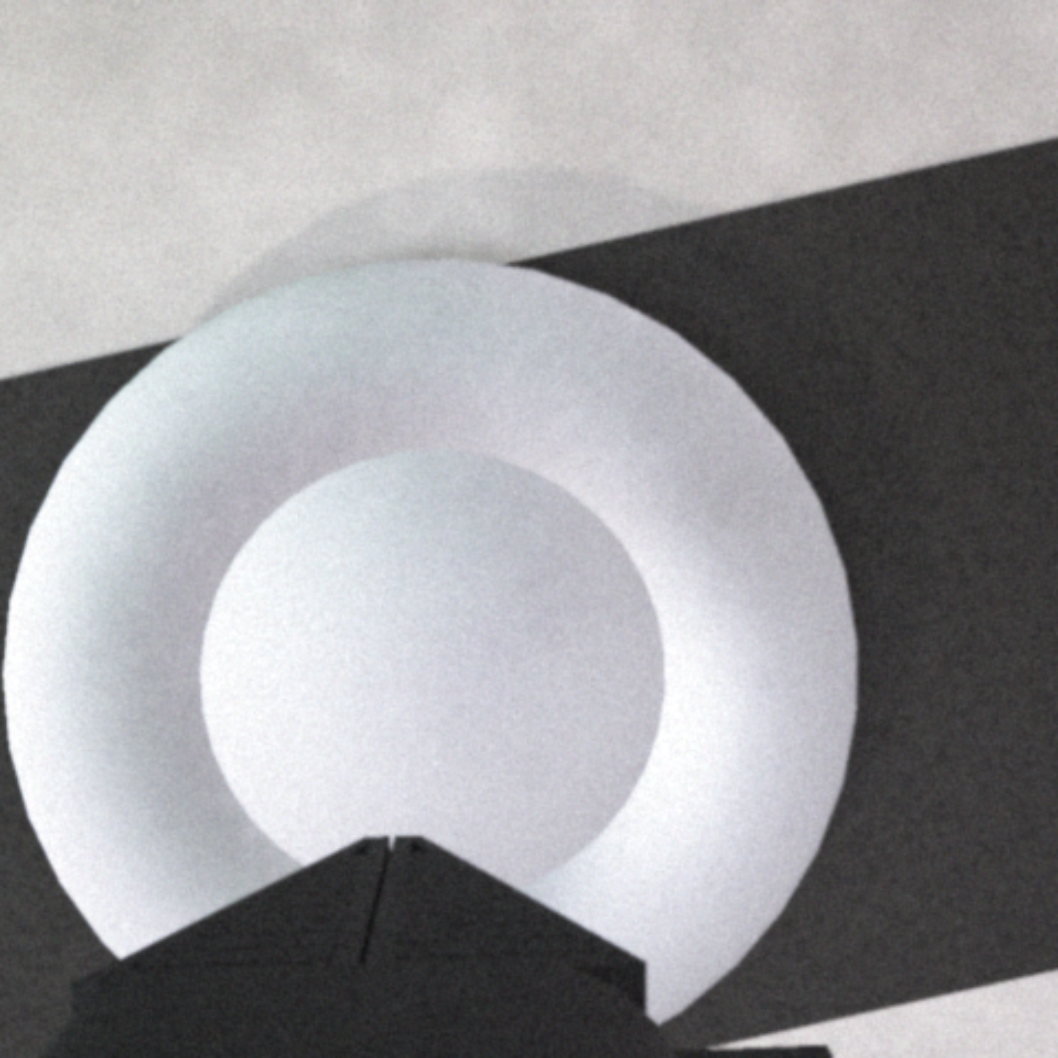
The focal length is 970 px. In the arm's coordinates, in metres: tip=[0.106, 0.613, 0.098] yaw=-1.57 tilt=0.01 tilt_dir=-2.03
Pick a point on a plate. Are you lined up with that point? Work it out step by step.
Plate: pixel (437, 618)
Where the gripper would land: (415, 683)
Gap right in the image ≈ 0.006 m
Gap up in the image ≈ 0.017 m
Image right, in the arm's axes = (cos(yaw), sin(yaw)) = (cos(-1.57), sin(-1.57)) = (0.001, -1.000)
Image up, in the arm's axes = (-sin(yaw), cos(yaw)) = (1.000, 0.001)
Move = gap right · image right + gap up · image up = 0.006 · (0.001, -1.000) + 0.017 · (1.000, 0.001) = (0.017, -0.006) m
Target = tip + move = (0.106, 0.613) + (0.017, -0.006) = (0.123, 0.607) m
Distance to move = √(0.017² + (-0.006)²) = 0.018 m
Lined up (within 0.02 m)? 0.018 < 0.02, so yes
